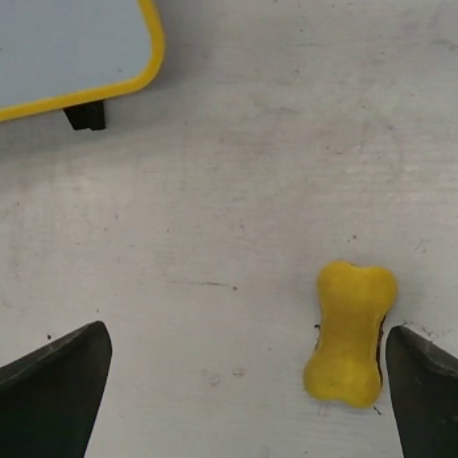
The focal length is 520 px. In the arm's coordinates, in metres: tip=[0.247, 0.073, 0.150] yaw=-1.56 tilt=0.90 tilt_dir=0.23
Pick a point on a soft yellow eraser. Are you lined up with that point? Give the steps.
Soft yellow eraser: at (357, 296)
Going straight down, the gripper lands at: (318, 306)
Offset right in the image ~ 0.020 m
Offset up in the image ~ 0.006 m
Image right, in the arm's axes = (cos(yaw), sin(yaw)) = (cos(-1.56), sin(-1.56)) = (0.011, -1.000)
Image up, in the arm's axes = (-sin(yaw), cos(yaw)) = (1.000, 0.011)
Move = offset right * image right + offset up * image up = 0.020 * (0.011, -1.000) + 0.006 * (1.000, 0.011) = (0.006, -0.020) m
Goal = tip + move = (0.247, 0.073) + (0.006, -0.020) = (0.253, 0.053) m
Length of the move = sqrt(0.006**2 + (-0.020)**2) = 0.021 m
Lined up (within 0.02 m)? 0.021 >= 0.02, so no
